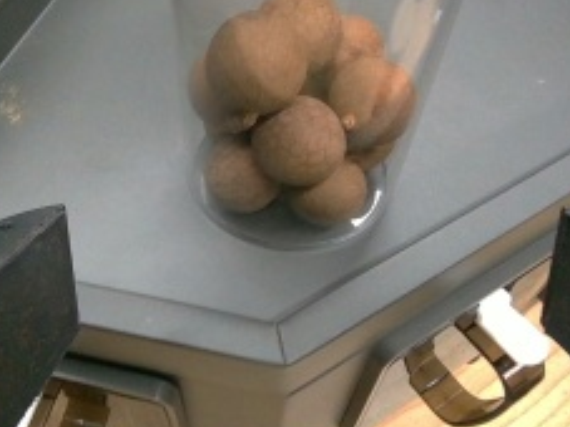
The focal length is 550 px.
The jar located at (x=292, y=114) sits 6.3 in from the camera.
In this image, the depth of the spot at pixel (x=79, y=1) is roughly 10.7 in.
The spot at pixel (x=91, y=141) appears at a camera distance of 8.7 in.
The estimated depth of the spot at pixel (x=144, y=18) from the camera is 10.5 in.
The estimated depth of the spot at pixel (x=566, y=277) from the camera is 3.7 in.
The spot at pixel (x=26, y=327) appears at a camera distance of 3.0 in.
